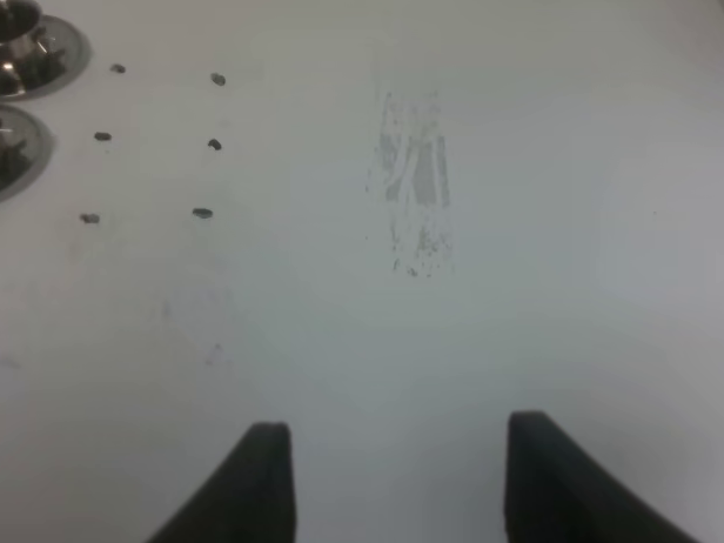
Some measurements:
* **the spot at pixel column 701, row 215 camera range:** 0.467 meters
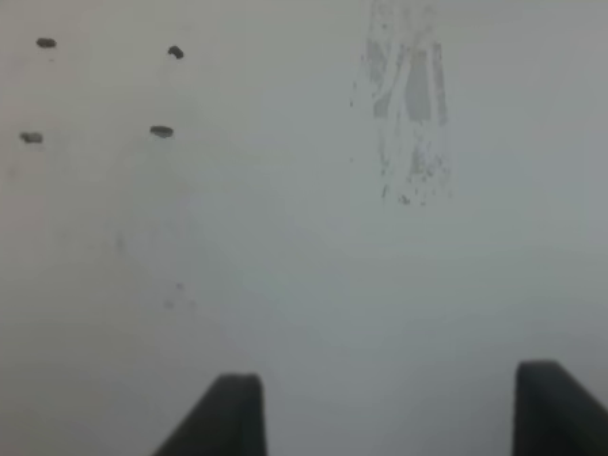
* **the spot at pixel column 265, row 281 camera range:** 0.409 meters
